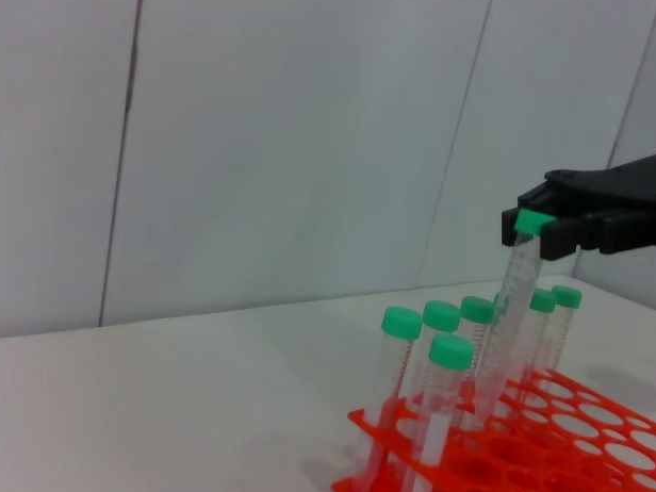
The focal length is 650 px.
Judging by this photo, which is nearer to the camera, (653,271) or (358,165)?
(358,165)

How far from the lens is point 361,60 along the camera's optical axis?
0.610 metres

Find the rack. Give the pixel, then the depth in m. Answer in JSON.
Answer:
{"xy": [543, 453], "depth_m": 0.366}

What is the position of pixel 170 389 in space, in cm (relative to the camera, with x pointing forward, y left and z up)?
(45.0, 10.9, -9.9)

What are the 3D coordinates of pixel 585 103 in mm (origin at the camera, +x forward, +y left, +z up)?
(882, -344, 191)

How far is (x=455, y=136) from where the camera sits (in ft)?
2.412

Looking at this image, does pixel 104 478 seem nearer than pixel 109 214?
Yes

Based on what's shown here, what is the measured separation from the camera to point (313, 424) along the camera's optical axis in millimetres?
445

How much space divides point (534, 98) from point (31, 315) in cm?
61.5

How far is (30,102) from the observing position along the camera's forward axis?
442 millimetres

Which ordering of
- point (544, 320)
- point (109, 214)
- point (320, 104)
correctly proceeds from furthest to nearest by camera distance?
point (320, 104), point (109, 214), point (544, 320)

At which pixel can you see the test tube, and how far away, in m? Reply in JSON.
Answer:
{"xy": [514, 313], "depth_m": 0.358}

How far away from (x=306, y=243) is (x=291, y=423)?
240 mm

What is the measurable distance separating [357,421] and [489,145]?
0.507 m

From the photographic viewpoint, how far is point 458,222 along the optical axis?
0.797 m

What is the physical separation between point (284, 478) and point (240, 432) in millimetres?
49

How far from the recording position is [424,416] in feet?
1.069

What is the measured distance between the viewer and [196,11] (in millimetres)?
492

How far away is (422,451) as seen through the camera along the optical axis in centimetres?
32.7
